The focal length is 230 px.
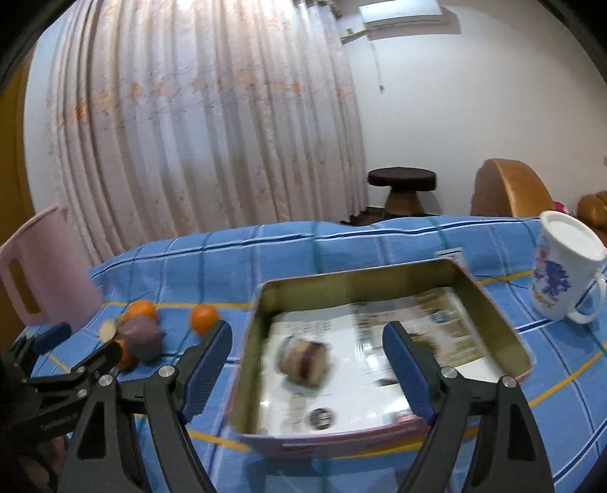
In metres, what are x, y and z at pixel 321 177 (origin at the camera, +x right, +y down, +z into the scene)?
(0.127, -0.697, 1.850)

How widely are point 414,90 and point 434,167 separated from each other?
821 mm

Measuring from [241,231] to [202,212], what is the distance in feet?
3.22

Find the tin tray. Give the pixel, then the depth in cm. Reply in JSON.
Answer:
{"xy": [364, 278], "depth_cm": 22.2}

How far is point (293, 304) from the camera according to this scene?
239 mm

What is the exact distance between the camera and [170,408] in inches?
1.94

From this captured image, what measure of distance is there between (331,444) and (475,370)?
133 mm

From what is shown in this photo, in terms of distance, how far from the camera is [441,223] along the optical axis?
0.834ft

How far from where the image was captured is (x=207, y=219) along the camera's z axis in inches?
46.03

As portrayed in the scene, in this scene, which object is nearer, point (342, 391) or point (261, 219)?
point (342, 391)

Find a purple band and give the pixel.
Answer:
[303,360]

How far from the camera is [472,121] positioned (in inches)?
57.66

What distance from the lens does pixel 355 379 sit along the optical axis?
165 mm

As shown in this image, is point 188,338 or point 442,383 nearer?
point 442,383

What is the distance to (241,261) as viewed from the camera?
0.28 meters

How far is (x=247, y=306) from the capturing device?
26.4cm

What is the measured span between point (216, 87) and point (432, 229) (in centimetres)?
129.1

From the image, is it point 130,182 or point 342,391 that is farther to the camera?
point 130,182

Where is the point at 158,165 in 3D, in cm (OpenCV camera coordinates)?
(-66.6, -43.1, 83.5)
